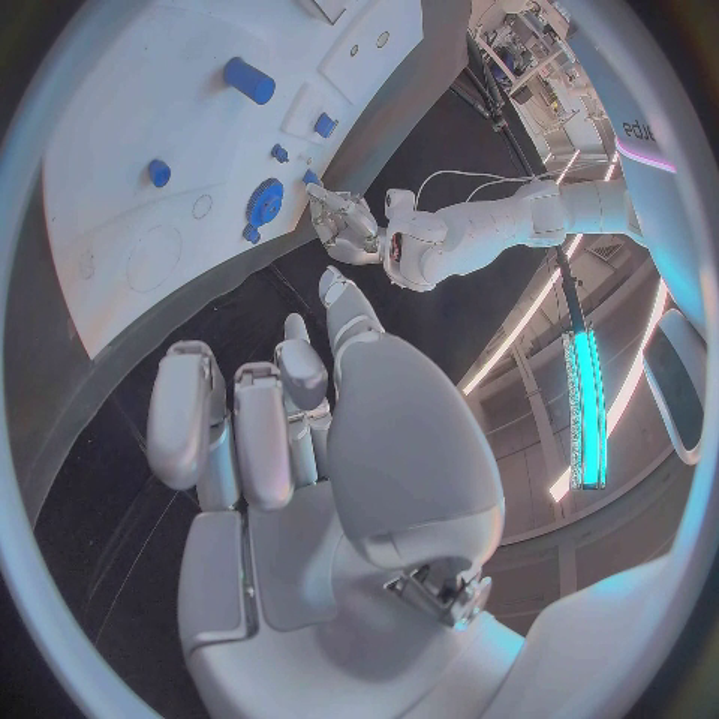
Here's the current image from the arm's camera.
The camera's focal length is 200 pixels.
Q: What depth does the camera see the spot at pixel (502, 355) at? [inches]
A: The camera is 92.8 inches from the spot at pixel (502, 355).
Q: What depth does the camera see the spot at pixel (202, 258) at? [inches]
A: The camera is 7.8 inches from the spot at pixel (202, 258).
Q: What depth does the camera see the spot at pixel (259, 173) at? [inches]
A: The camera is 7.4 inches from the spot at pixel (259, 173).
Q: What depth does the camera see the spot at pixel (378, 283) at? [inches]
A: The camera is 44.1 inches from the spot at pixel (378, 283).
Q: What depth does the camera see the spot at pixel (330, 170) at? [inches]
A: The camera is 13.0 inches from the spot at pixel (330, 170).
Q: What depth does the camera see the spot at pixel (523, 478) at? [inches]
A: The camera is 75.8 inches from the spot at pixel (523, 478).
